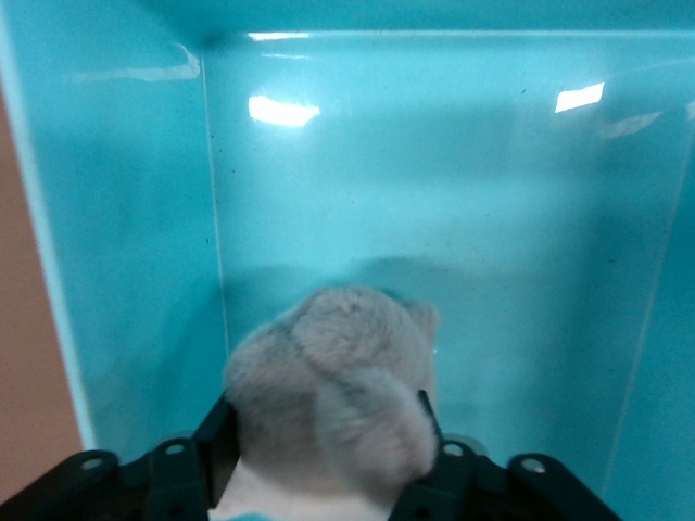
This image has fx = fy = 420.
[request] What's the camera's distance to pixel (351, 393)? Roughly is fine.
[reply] 5 in
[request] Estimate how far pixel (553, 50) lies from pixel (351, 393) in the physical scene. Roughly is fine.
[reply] 6 in
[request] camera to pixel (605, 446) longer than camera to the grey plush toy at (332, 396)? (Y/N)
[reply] Y
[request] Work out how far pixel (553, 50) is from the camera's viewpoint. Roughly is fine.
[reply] 7 in
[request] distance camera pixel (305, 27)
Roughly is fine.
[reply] 7 in
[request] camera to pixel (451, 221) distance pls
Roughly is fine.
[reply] 8 in
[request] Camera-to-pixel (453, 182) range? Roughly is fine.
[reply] 8 in
